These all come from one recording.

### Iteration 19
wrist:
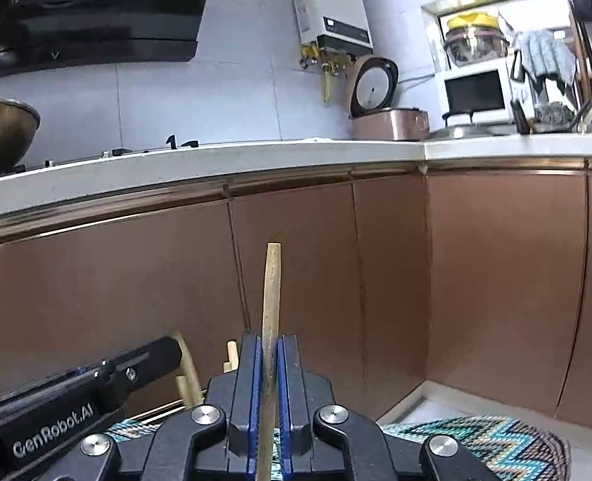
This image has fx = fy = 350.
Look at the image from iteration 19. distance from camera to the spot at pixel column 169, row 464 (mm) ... 61
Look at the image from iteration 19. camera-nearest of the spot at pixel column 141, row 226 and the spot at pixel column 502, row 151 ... spot at pixel column 141, row 226

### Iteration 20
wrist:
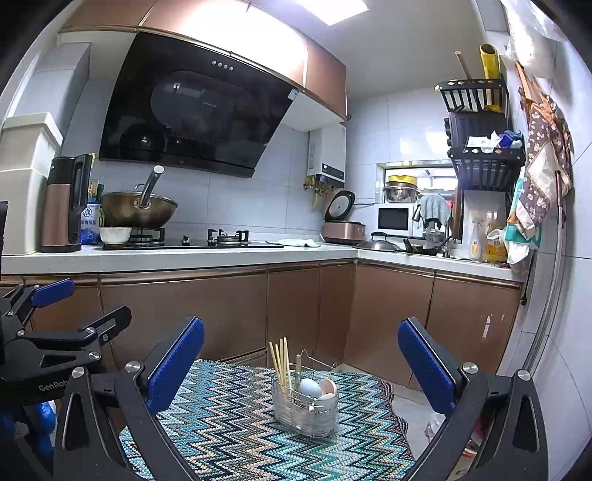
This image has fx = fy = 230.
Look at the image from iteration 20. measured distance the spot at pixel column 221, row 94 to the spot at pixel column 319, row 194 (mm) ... 1149
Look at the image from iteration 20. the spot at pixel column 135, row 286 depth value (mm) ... 485
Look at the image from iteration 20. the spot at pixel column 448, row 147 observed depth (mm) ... 1297
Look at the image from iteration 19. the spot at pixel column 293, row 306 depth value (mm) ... 642
